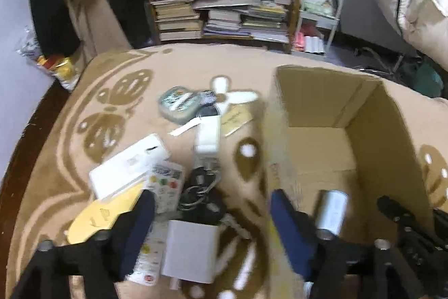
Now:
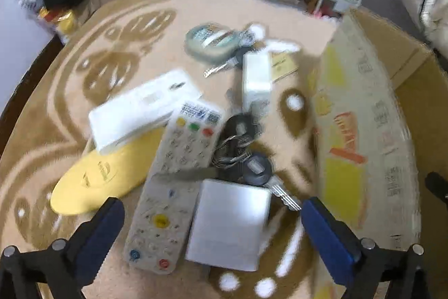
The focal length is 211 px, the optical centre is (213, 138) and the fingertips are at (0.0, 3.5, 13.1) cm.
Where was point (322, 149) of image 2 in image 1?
[267, 189]
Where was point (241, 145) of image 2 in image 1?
[199, 192]
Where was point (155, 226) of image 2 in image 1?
[141, 252]
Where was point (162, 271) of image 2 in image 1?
[147, 284]
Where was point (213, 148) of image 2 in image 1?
[178, 197]
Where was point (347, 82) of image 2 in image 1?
[274, 138]
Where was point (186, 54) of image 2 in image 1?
[160, 117]
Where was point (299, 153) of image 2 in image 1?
[249, 194]
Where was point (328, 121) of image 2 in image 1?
[268, 167]
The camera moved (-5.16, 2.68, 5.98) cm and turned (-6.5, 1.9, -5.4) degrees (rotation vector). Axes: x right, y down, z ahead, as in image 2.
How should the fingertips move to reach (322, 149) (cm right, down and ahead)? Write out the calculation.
In image 1: (267, 189)
Lens distortion: too large to triangulate
Estimated depth: about 17.7 cm
Right of the camera: about 10.2 cm
Down from the camera: about 1.0 cm
Offset = (right, down, depth) - fingertips = (10.2, 1.0, 17.7) - (0.0, 3.5, 13.1) = (10.2, -2.5, 4.6) cm
Between the fingers? no
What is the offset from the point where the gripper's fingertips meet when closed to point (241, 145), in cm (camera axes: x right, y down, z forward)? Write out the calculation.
In image 1: (199, 192)
Lens distortion: small
Corrected for the turn = (199, 192) rotated by (6.5, -1.9, 5.4) degrees = (189, 165)
Shift in x = 189 - 241 = -52 px
Pixels from centre = 189 - 213 = -24 px
Depth = (focal length * move right - pixels from centre * move ahead) / shift = (211 * (-5.16) - (-24) * 5.98) / (-52) = (-1088.76 - (-143.52)) / (-52) = -945.24 / (-52) = 18.2 cm
Right of the camera = (x - centre x) * depth / focal length = (241 - 213) * 18.2 / 211 = 2.4 cm
Down from the camera = (y - centre y) * depth / focal length = (145 - 138) * 18.2 / 211 = 0.6 cm
Offset = (right, down, depth) - fingertips = (2.4, 0.6, 18.2) - (0.0, 3.5, 13.1) = (2.4, -2.9, 5.1) cm
Between the fingers? no
